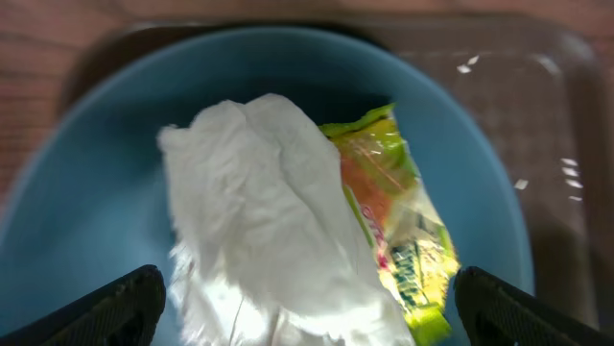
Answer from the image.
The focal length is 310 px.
(1) Gripper pointing at the light-blue bowl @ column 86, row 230 with under 0.04 m of offset from its axis? True or false?
Solution: false
(2) Along the approach direction, how far is the light-blue bowl past the fingertips? In m, please. Digits only.
Solution: 0.030
